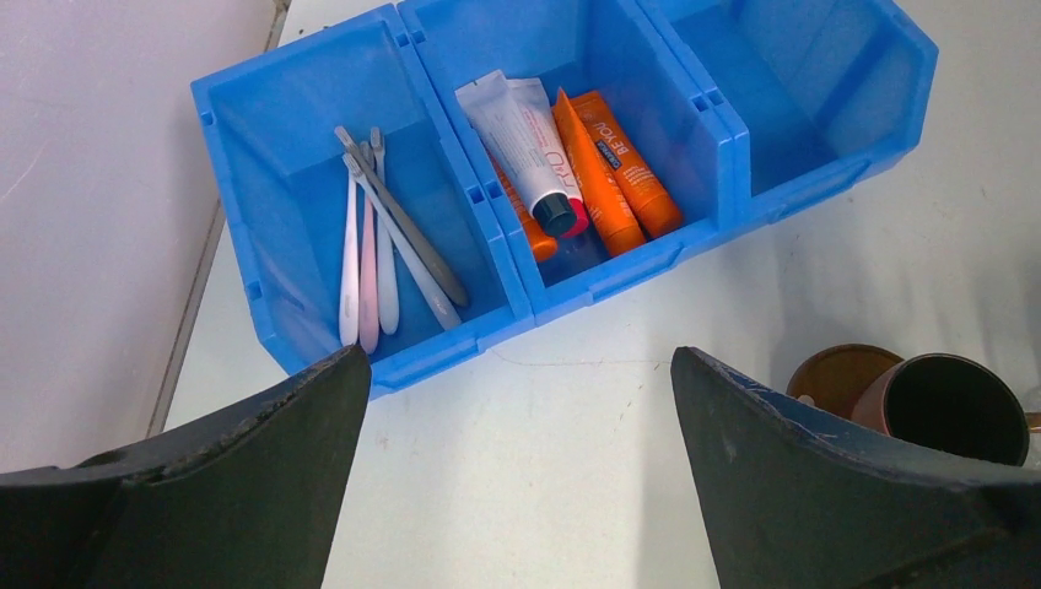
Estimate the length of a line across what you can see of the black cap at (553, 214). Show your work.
Physical size: about 3.0 cm
Opposite edges: (544, 196), (564, 233)
Apparent size = sqrt((564 - 544)^2 + (233 - 196)^2) = 42 px
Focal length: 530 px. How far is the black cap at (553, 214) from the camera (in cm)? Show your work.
Distance from the camera = focal length * physical size / apparent size = 530 * 3.0 / 42 = 37.9 cm
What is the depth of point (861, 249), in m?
0.414
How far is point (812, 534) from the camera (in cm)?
7.8
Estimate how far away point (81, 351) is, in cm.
37.6
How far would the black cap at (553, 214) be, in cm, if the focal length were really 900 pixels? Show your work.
Distance from the camera = focal length * physical size / apparent size = 900 * 3.0 / 42 = 64.3 cm
